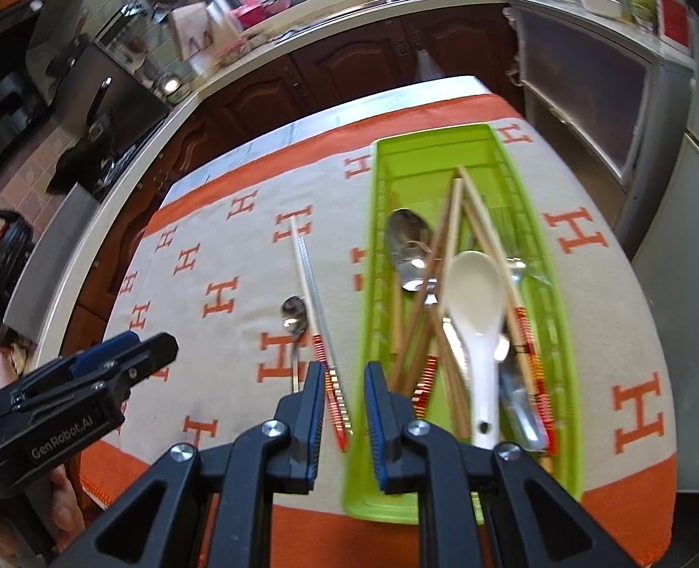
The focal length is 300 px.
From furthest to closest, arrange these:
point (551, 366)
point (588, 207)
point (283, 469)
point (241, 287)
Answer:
point (241, 287), point (588, 207), point (551, 366), point (283, 469)

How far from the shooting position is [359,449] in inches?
5.40

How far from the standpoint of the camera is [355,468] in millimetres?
131

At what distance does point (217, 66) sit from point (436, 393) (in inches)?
55.76

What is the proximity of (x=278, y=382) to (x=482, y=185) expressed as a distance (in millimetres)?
246

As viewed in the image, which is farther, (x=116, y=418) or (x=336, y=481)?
(x=336, y=481)

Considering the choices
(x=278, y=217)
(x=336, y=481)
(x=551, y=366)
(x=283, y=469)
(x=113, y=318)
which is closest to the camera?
(x=283, y=469)

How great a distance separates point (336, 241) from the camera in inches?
10.88

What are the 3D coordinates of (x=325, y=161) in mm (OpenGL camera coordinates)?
(-30, 156, -359)

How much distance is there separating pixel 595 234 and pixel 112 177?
973 mm

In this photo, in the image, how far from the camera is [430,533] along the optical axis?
0.043 metres

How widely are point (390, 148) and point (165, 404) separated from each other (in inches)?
13.53

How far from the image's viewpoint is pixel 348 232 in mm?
276

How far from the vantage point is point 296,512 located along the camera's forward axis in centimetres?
15.9

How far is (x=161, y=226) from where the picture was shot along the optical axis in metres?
0.469

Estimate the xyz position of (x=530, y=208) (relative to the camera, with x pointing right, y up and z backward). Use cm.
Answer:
(11.8, 5.0, -16.6)

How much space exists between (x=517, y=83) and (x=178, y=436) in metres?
1.229

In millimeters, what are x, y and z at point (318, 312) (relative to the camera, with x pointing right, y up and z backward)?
(-25, -23, -242)

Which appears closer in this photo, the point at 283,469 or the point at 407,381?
the point at 283,469

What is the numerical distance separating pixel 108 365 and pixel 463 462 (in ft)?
0.467

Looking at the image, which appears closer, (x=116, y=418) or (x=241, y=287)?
(x=116, y=418)

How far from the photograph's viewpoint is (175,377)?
10.39 inches

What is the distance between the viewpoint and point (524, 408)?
124 mm
